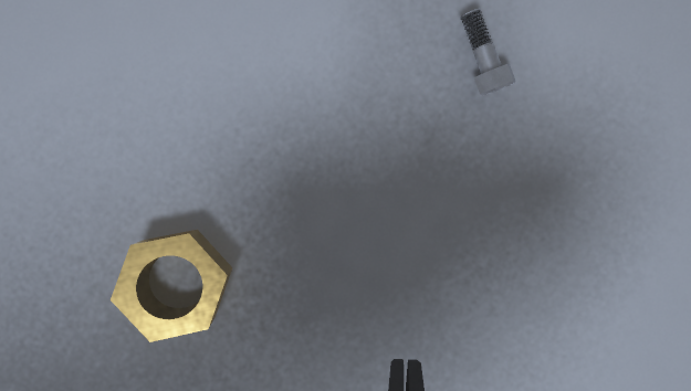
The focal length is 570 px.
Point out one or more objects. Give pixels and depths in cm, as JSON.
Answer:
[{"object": "bolt", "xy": [485, 55], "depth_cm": 24.5}, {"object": "nut", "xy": [149, 307], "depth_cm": 23.3}]

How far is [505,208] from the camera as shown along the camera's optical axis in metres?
0.260

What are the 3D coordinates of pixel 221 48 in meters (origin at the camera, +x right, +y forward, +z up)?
(-0.053, 0.247, 0.063)

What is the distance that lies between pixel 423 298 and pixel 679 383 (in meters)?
0.135

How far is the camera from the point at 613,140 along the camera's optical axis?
264 mm

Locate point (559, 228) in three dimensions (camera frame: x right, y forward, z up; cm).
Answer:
(10.1, 26.3, -1.5)

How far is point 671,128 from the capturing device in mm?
267

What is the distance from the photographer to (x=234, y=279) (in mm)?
250

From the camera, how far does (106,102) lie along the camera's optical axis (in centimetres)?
24.3

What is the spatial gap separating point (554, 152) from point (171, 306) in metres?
0.185

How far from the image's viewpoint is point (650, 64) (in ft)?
0.871

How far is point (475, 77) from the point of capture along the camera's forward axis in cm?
24.9

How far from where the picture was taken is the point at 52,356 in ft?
0.800
